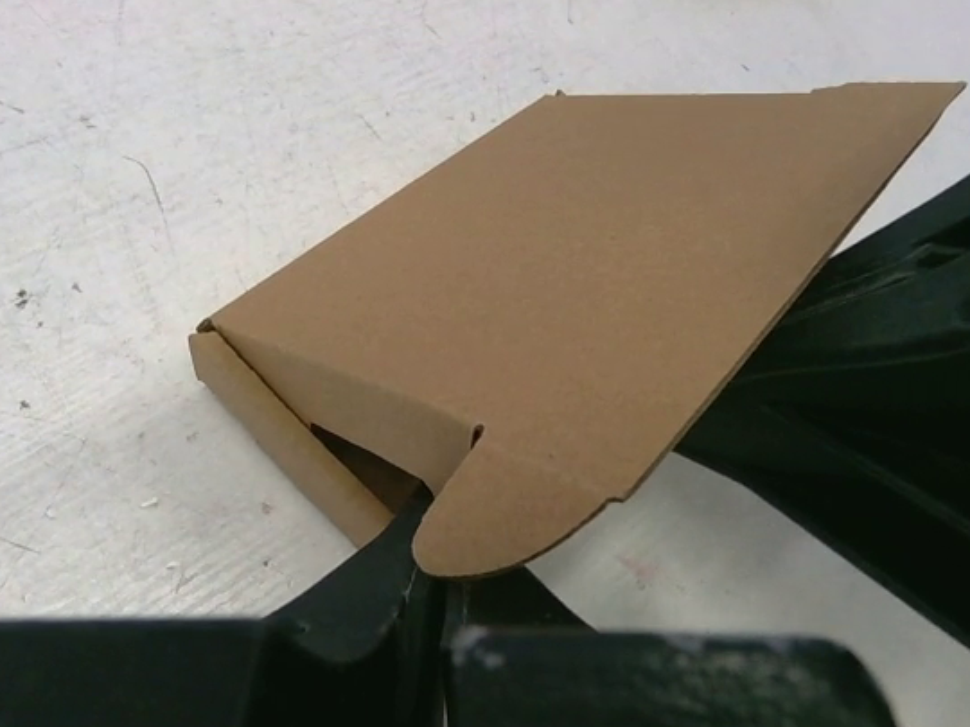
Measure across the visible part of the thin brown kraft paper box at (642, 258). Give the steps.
Real size ≈ 15.2 cm
Edge pixels: (299, 485), (906, 84)
Size in pixels = √((906 - 299)² + (485 - 84)²) = 727 px
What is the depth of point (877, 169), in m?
0.12
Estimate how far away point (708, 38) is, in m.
0.28
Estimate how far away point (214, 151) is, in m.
0.20
